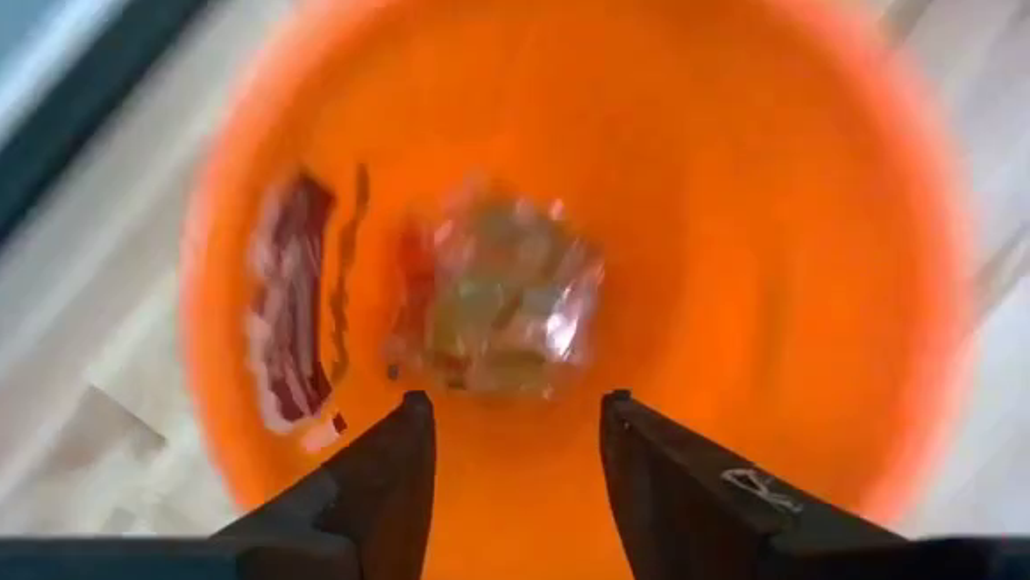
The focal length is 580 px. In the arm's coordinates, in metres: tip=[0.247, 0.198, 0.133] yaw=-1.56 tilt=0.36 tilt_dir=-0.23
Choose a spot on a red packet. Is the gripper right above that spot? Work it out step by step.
Red packet: at (295, 297)
Going straight down, the gripper lands at: (467, 367)
Gap right in the picture ≈ -0.051 m
Gap up in the picture ≈ 0.025 m
Picture right, in the arm's axes = (cos(yaw), sin(yaw)) = (cos(-1.56), sin(-1.56)) = (0.011, -1.000)
Picture up, in the arm's axes = (-sin(yaw), cos(yaw)) = (1.000, 0.011)
Move = gap right * picture right + gap up * picture up = -0.051 * (0.011, -1.000) + 0.025 * (1.000, 0.011) = (0.024, 0.051) m
Goal = tip + move = (0.247, 0.198) + (0.024, 0.051) = (0.271, 0.249) m
Distance to move = sqrt(0.024^2 + 0.051^2) = 0.056 m
Lined up (within 0.02 m)? 0.056 >= 0.02, so no
